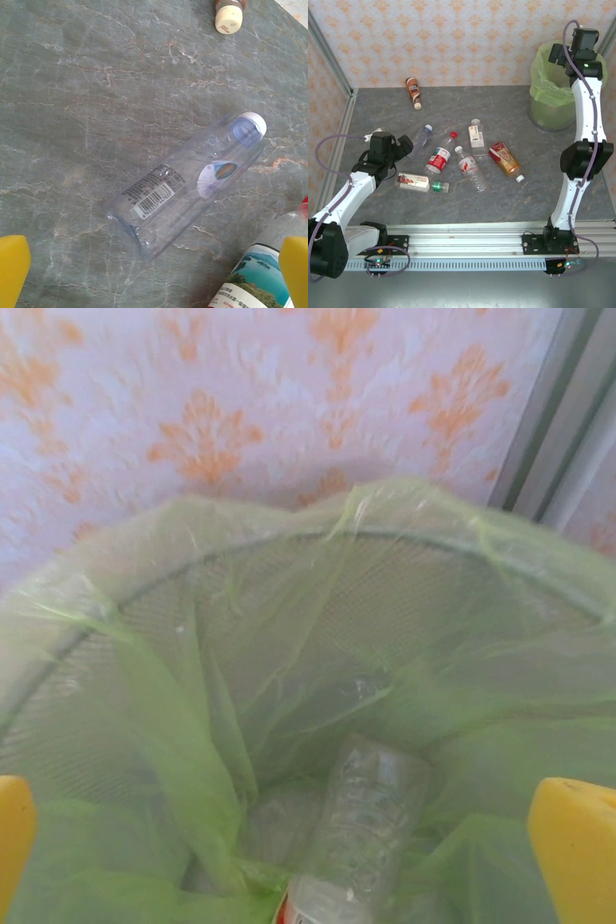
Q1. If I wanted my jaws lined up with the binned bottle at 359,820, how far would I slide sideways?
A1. Should be 4.8 centimeters right.

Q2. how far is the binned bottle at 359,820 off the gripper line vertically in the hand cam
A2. Looks like 17.7 centimeters down.

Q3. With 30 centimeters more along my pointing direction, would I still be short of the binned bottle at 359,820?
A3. No

